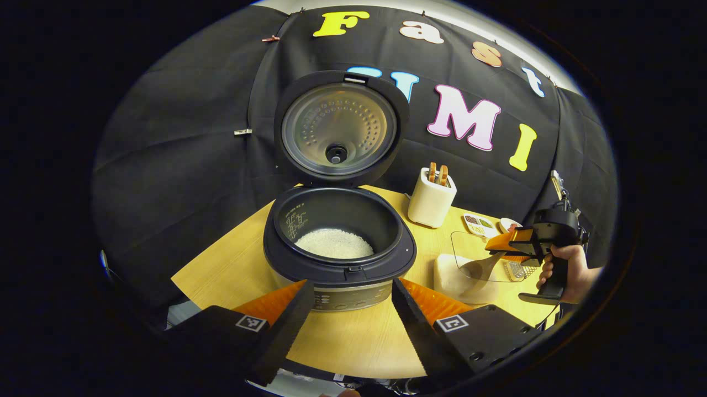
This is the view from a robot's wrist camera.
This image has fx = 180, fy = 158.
Of pixel (252, 155) and pixel (487, 292), the one with the larger depth is pixel (252, 155).
In camera coordinates, pixel (470, 147) has a depth of 653 mm.
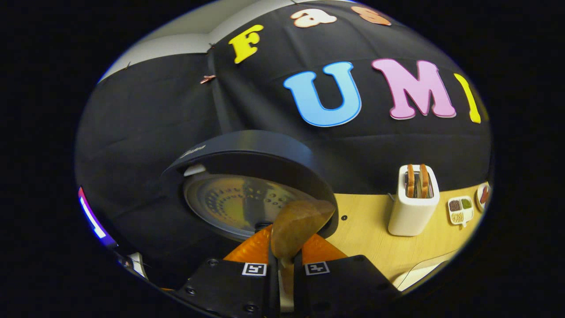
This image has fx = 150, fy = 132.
Of pixel (190, 203) and pixel (361, 126), the one with the larger depth is pixel (361, 126).
In camera coordinates, pixel (376, 113) has a depth of 426 mm.
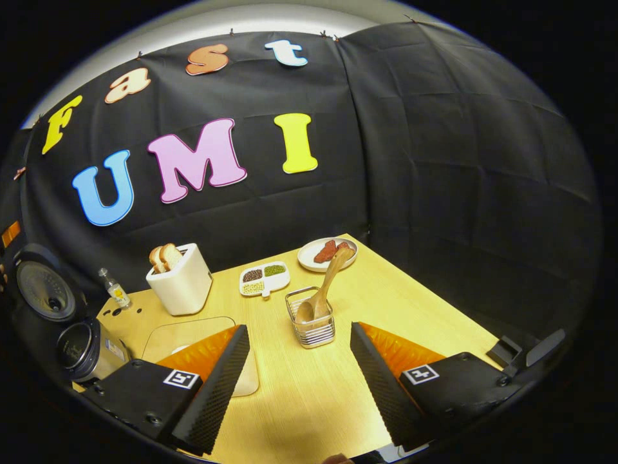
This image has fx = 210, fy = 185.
Of pixel (311, 347) and pixel (139, 142), the one with the larger depth is pixel (139, 142).
In camera coordinates, pixel (322, 234) has a depth of 1026 mm.
